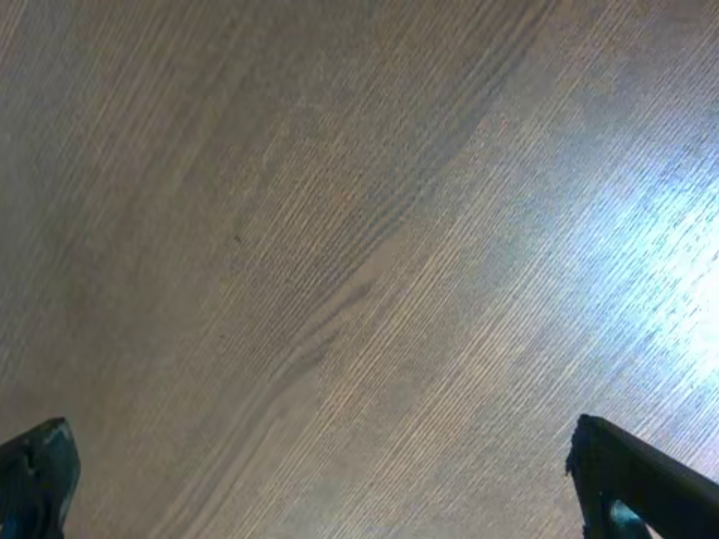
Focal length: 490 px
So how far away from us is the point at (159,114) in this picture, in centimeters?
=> Around 28.8 cm.
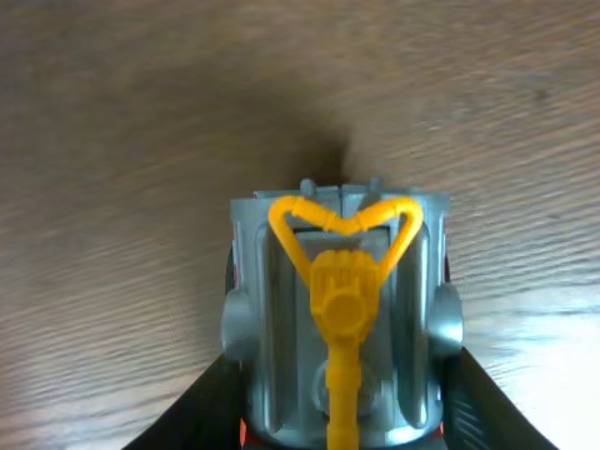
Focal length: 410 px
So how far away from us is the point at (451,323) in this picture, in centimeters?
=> Around 8.1 cm.
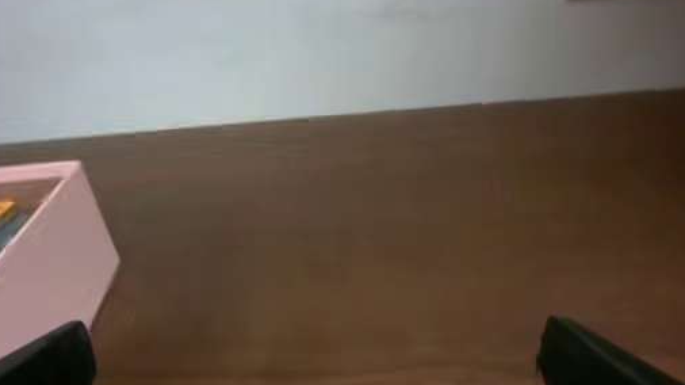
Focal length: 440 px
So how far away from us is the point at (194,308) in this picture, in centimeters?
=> Around 32.5 cm.
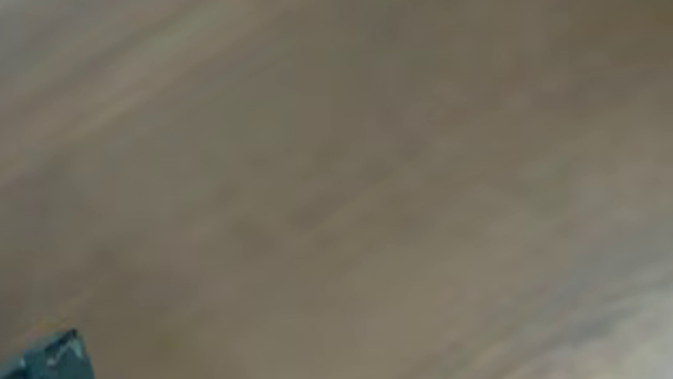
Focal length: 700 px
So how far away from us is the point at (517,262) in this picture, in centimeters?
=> Around 39.7 cm.
